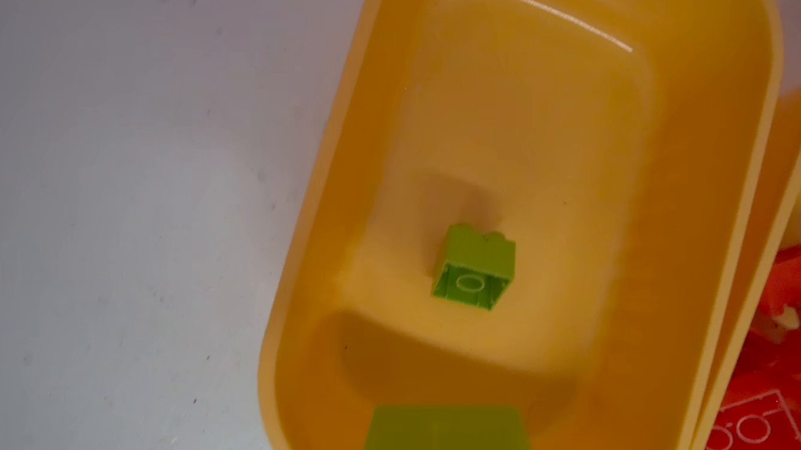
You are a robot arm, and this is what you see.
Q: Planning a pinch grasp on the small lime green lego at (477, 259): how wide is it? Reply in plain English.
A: About 1.3 inches, judging by the image.
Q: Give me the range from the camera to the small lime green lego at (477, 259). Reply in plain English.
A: 6.8 inches, roughly.
